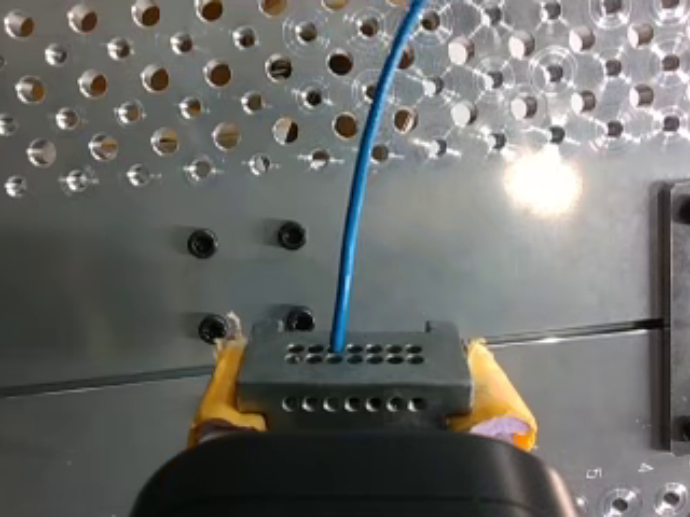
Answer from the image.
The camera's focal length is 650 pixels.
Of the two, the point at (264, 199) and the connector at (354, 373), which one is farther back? The point at (264, 199)
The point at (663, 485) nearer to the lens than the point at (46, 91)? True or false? False
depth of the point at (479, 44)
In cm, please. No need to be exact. ~22 cm
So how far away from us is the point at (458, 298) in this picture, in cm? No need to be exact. ~23 cm
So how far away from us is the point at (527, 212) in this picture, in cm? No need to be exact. ~23 cm
